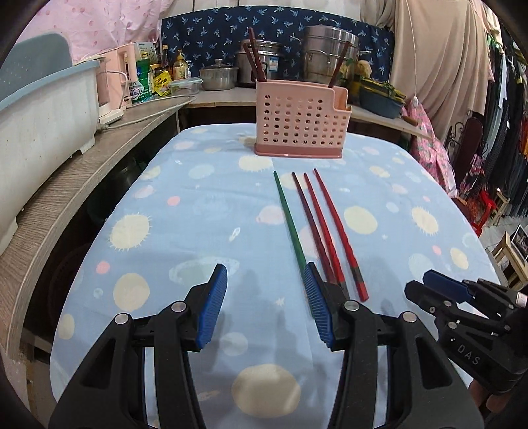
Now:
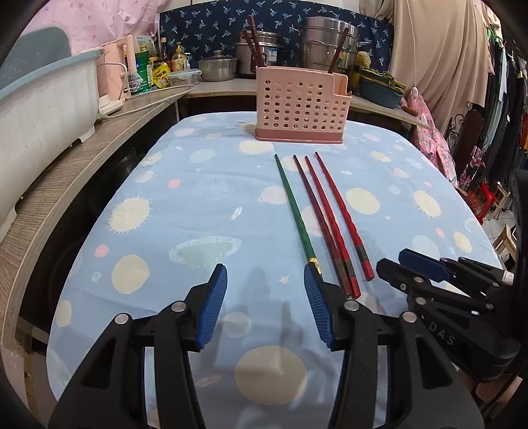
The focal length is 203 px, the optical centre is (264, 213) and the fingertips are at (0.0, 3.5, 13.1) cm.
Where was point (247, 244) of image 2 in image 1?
[245, 266]
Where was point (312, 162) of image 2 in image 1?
[310, 180]
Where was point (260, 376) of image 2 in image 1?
[256, 391]
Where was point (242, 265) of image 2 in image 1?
[240, 287]
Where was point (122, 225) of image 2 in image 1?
[123, 242]
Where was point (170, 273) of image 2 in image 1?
[170, 293]
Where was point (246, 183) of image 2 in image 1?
[245, 202]
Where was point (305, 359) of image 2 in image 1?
[298, 377]
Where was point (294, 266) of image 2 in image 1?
[290, 288]
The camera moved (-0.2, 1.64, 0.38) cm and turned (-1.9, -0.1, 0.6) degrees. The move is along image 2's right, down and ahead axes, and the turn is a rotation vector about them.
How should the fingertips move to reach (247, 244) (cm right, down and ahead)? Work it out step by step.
Match in image 1: (245, 266)
Lens distortion: small
With the camera's turn undone = (245, 266) rotated by (1.9, 0.1, -0.6) degrees = (246, 259)
Shift in y = 259 - 244 = 15 px
Pixels from centre = 259 - 213 = 46 px
Depth = (focal length * move down - pixels from centre * move ahead) / shift = (203 * 1.64 - 46 * 0.38) / 15 = (332.92 - 17.48) / 15 = 315.44 / 15 = 21.0 cm
Right of the camera = (x - centre x) * depth / focal length = (247 - 264) * 21.0 / 203 = -1.8 cm
Down from the camera = (y - centre y) * depth / focal length = (244 - 213) * 21.0 / 203 = 3.2 cm
From the fingertips = (right, down, depth) - fingertips = (-1.8, 3.2, 21.0) - (0.0, 3.5, 13.1) = (-1.8, -0.3, 7.9) cm
Would the fingertips close on that exact spot? no
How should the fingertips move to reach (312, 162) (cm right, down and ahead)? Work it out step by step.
Match in image 1: (310, 180)
Lens distortion: small
With the camera's turn undone = (310, 180) rotated by (1.9, 0.1, -0.6) degrees = (310, 173)
Shift in y = 173 - 162 = 11 px
Pixels from centre = 173 - 213 = -40 px
Depth = (focal length * move down - pixels from centre * move ahead) / shift = (203 * 1.64 - (-40) * 0.38) / 11 = (332.92 - (-15.2)) / 11 = 348.12 / 11 = 31.6 cm
Right of the camera: about 7.7 cm
Down from the camera: about -8.3 cm
From the fingertips = (right, down, depth) - fingertips = (7.7, -8.3, 31.6) - (0.0, 3.5, 13.1) = (7.7, -11.8, 18.5) cm
Would the fingertips close on that exact spot? no
